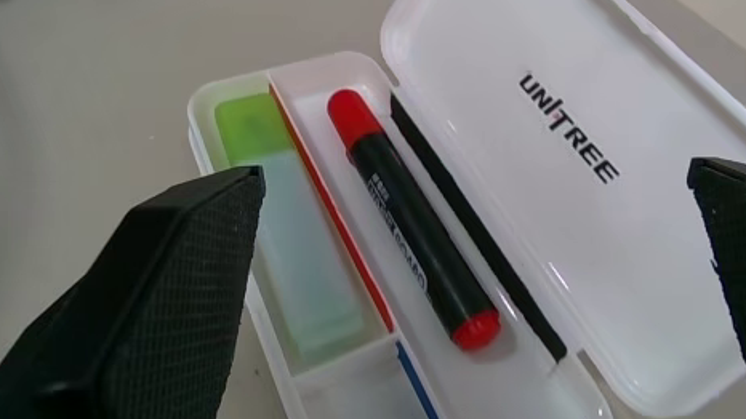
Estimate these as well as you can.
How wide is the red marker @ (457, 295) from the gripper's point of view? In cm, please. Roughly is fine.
Roughly 2 cm.

